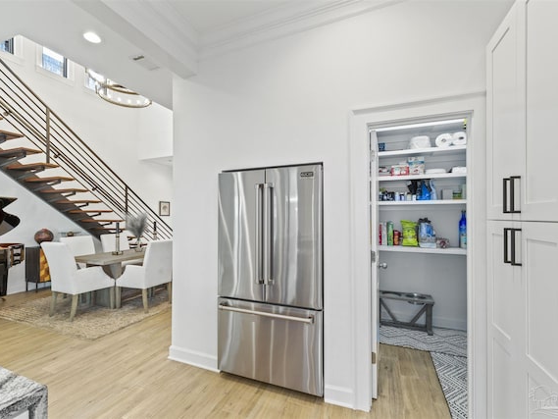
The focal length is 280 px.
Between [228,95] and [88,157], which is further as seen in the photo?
[88,157]

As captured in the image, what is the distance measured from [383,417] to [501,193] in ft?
5.22

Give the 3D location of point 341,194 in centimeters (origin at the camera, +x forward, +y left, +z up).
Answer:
(206, -45, 11)

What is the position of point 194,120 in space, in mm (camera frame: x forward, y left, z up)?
(2593, 789, 832)

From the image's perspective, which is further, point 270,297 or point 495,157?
point 270,297

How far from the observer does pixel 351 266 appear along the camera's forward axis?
2021 millimetres

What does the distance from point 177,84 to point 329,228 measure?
1.99 metres

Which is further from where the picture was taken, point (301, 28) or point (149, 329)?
point (149, 329)

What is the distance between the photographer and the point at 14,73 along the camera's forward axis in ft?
14.7

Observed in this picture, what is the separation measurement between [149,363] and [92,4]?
280 centimetres

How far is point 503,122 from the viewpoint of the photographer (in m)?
1.43

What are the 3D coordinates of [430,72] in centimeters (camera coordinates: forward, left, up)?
(187, -98, 90)

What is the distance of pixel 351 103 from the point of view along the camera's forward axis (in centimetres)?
204

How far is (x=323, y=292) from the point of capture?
6.87ft

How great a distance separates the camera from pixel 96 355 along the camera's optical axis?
263 centimetres

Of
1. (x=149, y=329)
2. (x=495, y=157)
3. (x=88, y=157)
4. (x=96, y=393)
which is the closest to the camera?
(x=495, y=157)

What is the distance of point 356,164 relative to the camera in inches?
79.3

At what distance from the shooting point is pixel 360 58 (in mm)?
2031

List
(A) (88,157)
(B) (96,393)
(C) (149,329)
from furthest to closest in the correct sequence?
(A) (88,157), (C) (149,329), (B) (96,393)

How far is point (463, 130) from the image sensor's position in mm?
3301

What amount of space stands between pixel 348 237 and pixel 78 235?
5.98 metres

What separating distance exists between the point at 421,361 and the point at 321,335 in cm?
126

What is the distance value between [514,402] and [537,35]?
157cm
